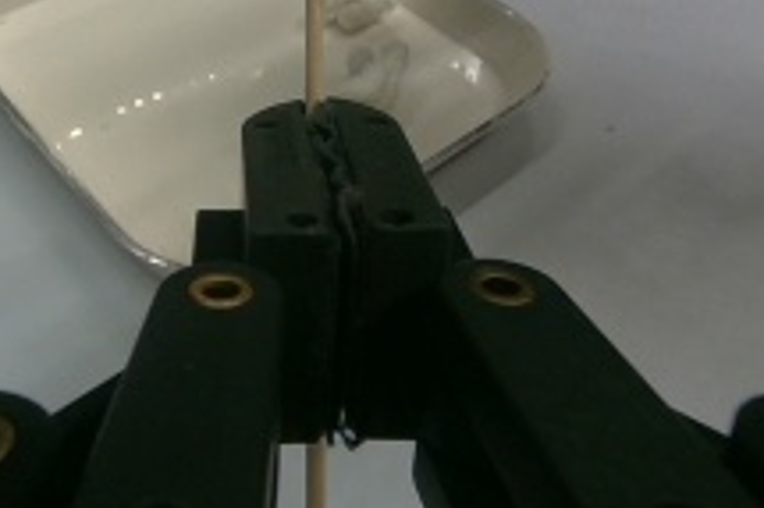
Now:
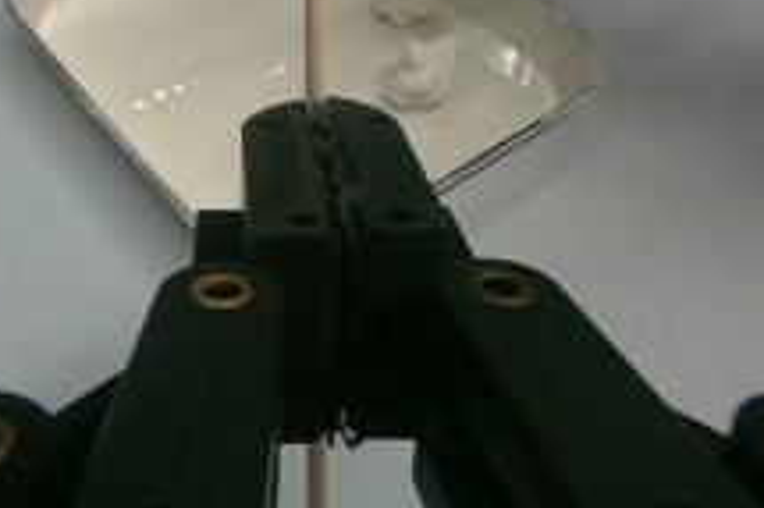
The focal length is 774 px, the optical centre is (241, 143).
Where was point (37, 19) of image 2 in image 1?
out of view
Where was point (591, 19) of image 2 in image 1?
[543, 16]
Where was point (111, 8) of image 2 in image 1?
[53, 25]
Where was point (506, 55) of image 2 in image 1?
[455, 56]
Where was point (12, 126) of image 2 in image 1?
out of view
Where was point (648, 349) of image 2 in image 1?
hidden
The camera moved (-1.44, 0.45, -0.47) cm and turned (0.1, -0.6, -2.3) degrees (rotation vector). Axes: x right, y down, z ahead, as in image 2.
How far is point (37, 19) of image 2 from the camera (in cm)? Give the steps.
In image 1: out of view, so can't triangulate
Depth by eye ~ 25.8 cm
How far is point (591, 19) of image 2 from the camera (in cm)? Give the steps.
In image 1: (543, 16)
Lens distortion: small
Corrected for the turn = (543, 16) rotated by (-0.1, 0.6, 2.3) degrees = (557, 29)
Parallax in x = 557 - 591 = -34 px
Pixels from centre = 557 - 241 = 316 px
Depth = (focal length * move right - pixels from centre * move ahead) / parallax = (774 * (-1.44) - 316 * (-0.47)) / (-34) = (-1114.56 - (-148.52)) / (-34) = -966.04 / (-34) = 28.4 cm
